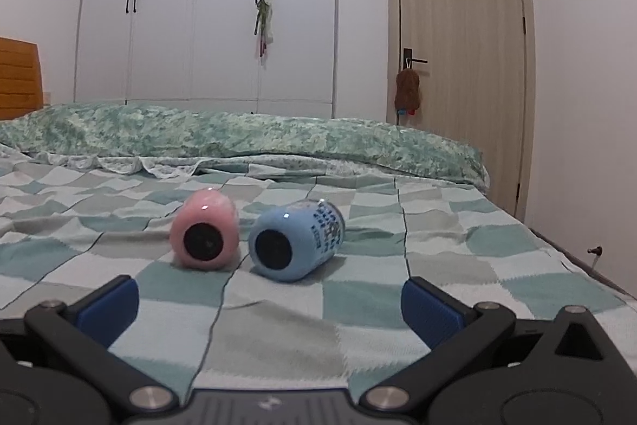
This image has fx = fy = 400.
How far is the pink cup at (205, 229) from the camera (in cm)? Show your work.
Real size ~ 8.0 cm
Opposite edges: (170, 229), (238, 229)
Size in the image = 238 - 170 = 68 px
Depth = focal length * real size / size in the image = 400 * 8.0 / 68 = 47.1 cm
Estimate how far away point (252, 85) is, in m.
2.346
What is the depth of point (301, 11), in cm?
223.3
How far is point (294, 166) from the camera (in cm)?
106.8
